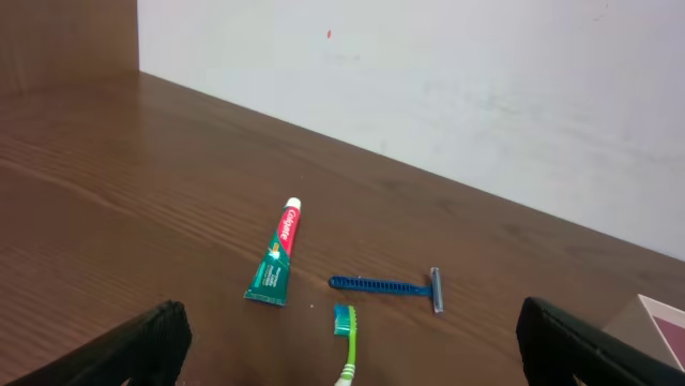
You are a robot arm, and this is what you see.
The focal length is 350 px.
**In the camera's view, which way, right or left, should the toothpaste tube be pushed to move it away from the gripper?**
left

**To close the sideways distance to the toothpaste tube, should the arm shift left or right as seen by the wrist camera?**
left

